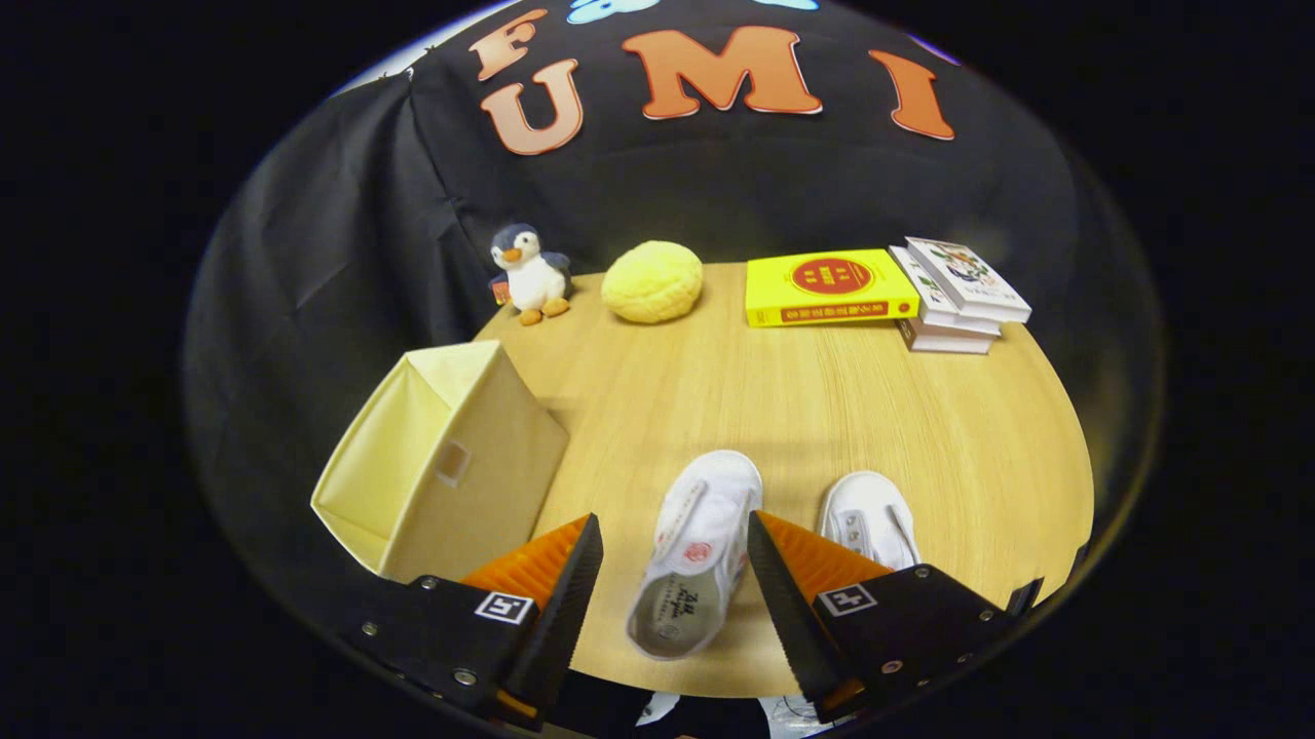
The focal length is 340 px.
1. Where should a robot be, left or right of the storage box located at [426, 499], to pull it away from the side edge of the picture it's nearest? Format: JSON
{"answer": "right"}
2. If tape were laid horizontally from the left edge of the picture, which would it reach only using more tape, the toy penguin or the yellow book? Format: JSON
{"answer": "the yellow book"}
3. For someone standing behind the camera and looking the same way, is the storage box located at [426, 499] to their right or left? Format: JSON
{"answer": "left"}
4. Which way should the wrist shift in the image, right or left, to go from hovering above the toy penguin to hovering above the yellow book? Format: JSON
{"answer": "right"}
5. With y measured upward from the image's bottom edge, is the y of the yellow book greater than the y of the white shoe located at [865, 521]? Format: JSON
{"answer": "yes"}
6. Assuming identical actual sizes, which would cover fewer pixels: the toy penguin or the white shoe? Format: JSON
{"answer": "the toy penguin"}
